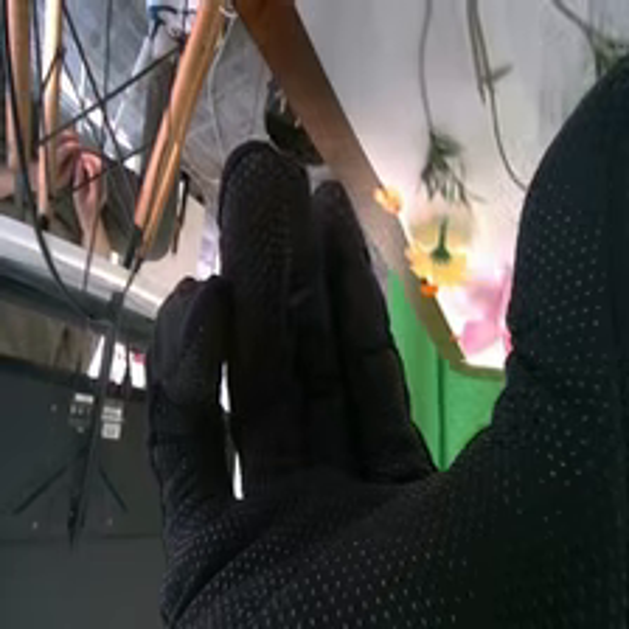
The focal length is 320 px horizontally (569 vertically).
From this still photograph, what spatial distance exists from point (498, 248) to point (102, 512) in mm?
659

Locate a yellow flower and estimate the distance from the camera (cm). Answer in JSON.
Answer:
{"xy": [439, 265], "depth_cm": 20.1}

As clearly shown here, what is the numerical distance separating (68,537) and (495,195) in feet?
2.22

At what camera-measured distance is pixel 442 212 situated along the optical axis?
0.604 ft

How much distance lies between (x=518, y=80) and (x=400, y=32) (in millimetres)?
47

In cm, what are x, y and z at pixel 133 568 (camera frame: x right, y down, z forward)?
(-34.1, 26.7, 58.2)

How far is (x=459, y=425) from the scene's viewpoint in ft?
4.08

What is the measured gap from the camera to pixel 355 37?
0.12m

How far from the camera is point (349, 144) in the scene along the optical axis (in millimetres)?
166

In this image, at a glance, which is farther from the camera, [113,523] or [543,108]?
[113,523]

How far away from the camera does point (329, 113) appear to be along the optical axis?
0.16 m

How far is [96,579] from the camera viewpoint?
54.7 centimetres

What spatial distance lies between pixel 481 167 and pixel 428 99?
0.04m

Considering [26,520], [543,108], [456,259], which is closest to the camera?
[543,108]

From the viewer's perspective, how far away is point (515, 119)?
0.13m

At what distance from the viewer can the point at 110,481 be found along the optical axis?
576 millimetres

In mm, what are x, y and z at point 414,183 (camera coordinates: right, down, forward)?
(53, -40, 174)

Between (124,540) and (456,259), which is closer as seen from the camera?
(456,259)

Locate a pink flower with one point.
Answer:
(487, 313)
